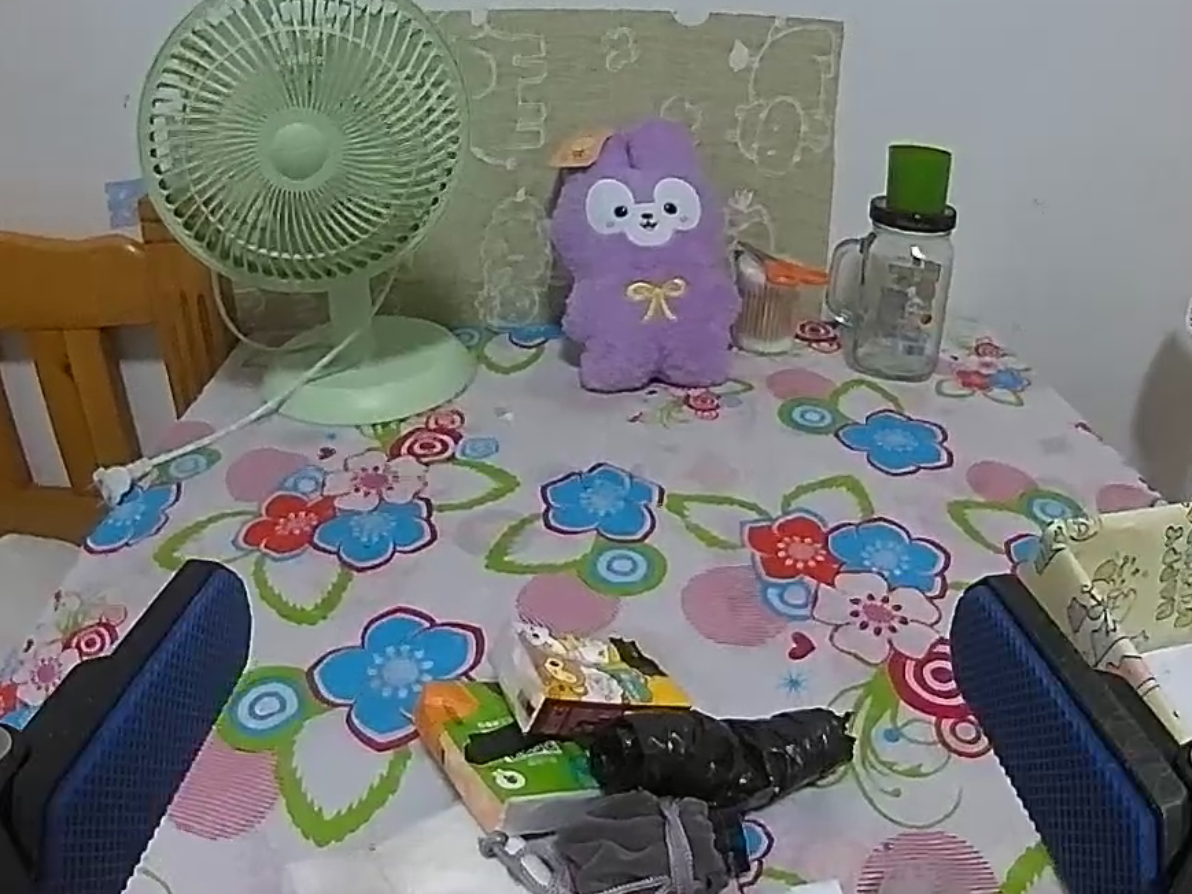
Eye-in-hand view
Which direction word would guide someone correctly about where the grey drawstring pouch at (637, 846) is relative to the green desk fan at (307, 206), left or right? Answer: right
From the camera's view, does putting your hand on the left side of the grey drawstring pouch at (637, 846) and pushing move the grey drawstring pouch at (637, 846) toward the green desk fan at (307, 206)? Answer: no
